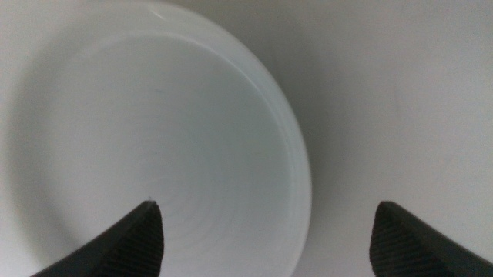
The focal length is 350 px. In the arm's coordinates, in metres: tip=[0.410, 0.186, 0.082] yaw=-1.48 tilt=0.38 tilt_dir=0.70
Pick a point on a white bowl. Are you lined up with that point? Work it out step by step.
White bowl: at (155, 131)
Where the gripper would land: (285, 196)
Offset right in the image ≈ -0.074 m
Offset up in the image ≈ 0.034 m
Image right, in the arm's axes = (cos(yaw), sin(yaw)) = (cos(-1.48), sin(-1.48)) = (0.091, -0.996)
Image up, in the arm's axes = (-sin(yaw), cos(yaw)) = (0.996, 0.091)
Move = offset right × image right + offset up × image up = -0.074 × (0.091, -0.996) + 0.034 × (0.996, 0.091) = (0.027, 0.077) m
Target = tip + move = (0.410, 0.186) + (0.027, 0.077) = (0.437, 0.263) m
Distance to move = √(0.027² + 0.077²) = 0.082 m
Lined up (within 0.02 m)? 0.082 ≥ 0.02, so no
